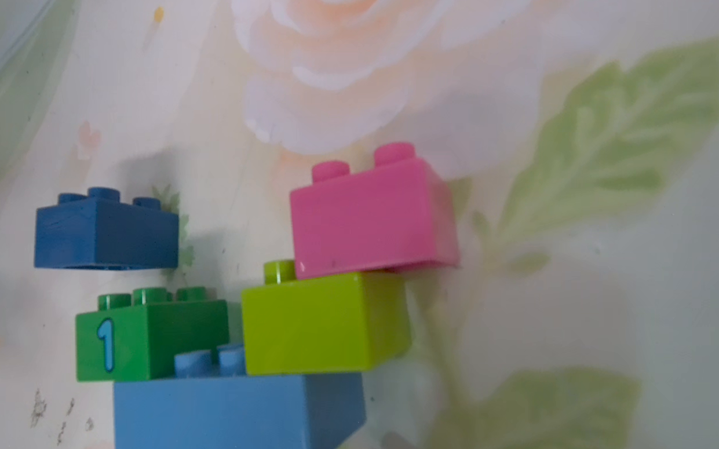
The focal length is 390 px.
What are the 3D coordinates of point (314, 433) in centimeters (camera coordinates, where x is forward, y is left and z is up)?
(8.4, 1.0, -4.3)

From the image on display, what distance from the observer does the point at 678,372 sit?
0.275ft

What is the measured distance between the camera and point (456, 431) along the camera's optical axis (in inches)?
3.90

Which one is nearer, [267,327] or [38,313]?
[267,327]

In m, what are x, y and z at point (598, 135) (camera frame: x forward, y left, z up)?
(0.094, -0.056, 0.019)

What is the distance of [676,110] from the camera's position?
3.51 inches

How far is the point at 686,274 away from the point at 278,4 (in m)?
0.136

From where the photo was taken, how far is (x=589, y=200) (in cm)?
9.4

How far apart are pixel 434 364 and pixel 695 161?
7.3 centimetres

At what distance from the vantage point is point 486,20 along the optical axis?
107 millimetres

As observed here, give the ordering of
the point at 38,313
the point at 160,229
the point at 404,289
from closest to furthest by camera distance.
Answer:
the point at 404,289 → the point at 160,229 → the point at 38,313

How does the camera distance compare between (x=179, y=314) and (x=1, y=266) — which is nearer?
(x=179, y=314)

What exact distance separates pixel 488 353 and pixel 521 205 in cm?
3.6

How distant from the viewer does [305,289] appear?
0.085 m

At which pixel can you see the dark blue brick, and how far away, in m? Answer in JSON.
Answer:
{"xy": [107, 236], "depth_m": 0.121}

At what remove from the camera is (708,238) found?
84 mm

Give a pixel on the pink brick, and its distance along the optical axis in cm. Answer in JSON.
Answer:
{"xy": [368, 219], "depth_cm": 8.3}

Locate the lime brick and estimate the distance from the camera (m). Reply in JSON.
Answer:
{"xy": [318, 320], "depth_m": 0.083}

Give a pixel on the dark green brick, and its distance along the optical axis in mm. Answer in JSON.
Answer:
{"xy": [145, 332], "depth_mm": 104}

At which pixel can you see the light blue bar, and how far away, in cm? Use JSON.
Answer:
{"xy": [234, 424], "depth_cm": 8.7}

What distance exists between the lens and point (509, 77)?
10.4 centimetres

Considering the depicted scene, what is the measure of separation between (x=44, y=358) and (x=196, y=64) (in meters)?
0.140
